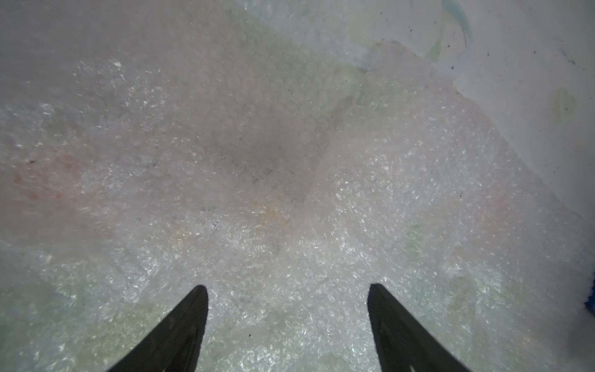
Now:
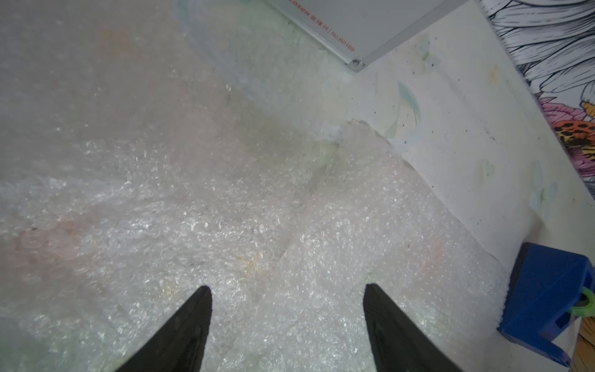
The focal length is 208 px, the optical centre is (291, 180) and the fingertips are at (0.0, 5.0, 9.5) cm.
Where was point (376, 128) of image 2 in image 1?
[413, 50]
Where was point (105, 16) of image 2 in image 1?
out of view
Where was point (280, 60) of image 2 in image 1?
out of view
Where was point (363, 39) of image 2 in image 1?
out of view
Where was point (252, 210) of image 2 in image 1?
[266, 146]
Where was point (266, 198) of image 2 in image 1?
[281, 132]
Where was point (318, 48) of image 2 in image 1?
out of view
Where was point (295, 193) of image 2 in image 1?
[316, 127]
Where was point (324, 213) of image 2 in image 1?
[354, 147]
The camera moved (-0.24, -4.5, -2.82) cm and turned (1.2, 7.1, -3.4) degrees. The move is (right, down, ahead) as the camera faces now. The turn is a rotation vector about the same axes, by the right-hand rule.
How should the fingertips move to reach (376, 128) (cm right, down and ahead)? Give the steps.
Match in image 1: (413, 50)
Lens distortion: small
Corrected for the turn = (413, 50) rotated by (-1.2, -7.1, 3.4) degrees = (386, 70)
Shift in y = 70 - 128 = -58 px
Pixels from centre = 70 - 180 = -110 px
Depth = (focal length * move down - pixels from centre * move ahead) / shift = (208 * (-4.5) - (-110) * (-2.82)) / (-58) = (-936 - 310.2) / (-58) = -1246.2 / (-58) = 21.5 cm
Right of the camera ≈ 8.8 cm
Down from the camera ≈ -5.1 cm
From the fingertips = (right, down, depth) - fingertips = (8.8, -5.1, 21.5) - (0.0, 5.0, 9.5) = (8.8, -10.1, 12.0) cm
Is that point where the fingertips would close? no
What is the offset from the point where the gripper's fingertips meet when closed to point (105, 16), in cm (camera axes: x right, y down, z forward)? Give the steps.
Match in image 1: out of view, so can't triangulate
Estimated depth ≈ 13.9 cm
Right of the camera ≈ -12.5 cm
Down from the camera ≈ -10.3 cm
From the fingertips = (right, down, depth) - fingertips = (-12.5, -10.3, 13.9) - (0.0, 5.0, 9.5) = (-12.5, -15.3, 4.4) cm
Is that point where the fingertips would close? no
